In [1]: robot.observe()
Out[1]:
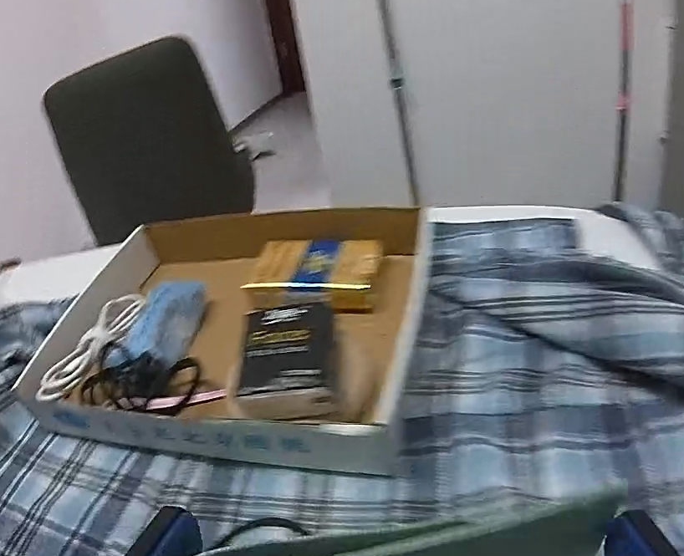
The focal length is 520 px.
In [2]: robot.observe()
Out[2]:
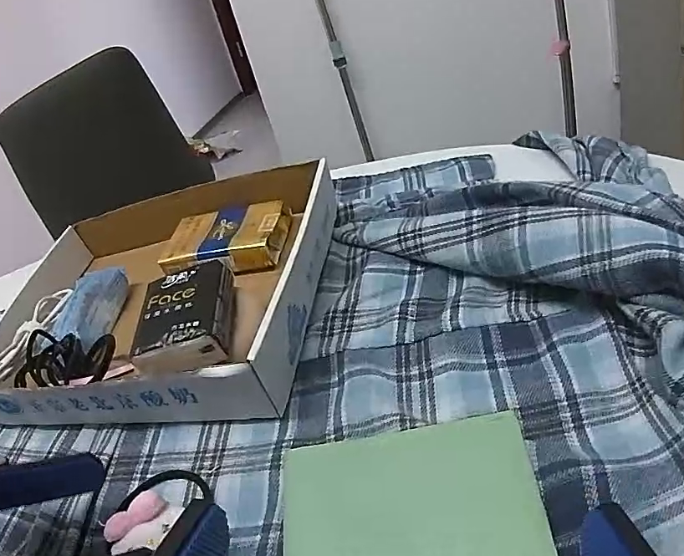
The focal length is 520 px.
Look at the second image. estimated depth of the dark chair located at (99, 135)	99.7 cm
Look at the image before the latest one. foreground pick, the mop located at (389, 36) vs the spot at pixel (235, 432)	the spot at pixel (235, 432)
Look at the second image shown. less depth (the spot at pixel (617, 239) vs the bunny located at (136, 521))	the bunny located at (136, 521)
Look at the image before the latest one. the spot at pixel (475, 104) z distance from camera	126.4 cm
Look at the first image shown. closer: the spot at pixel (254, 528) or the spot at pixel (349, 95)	the spot at pixel (254, 528)
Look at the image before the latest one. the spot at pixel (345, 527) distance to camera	20.8 cm
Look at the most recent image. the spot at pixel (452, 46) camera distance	120.2 cm
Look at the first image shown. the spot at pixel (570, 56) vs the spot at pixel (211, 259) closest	the spot at pixel (211, 259)
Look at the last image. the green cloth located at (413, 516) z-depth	17.0 cm
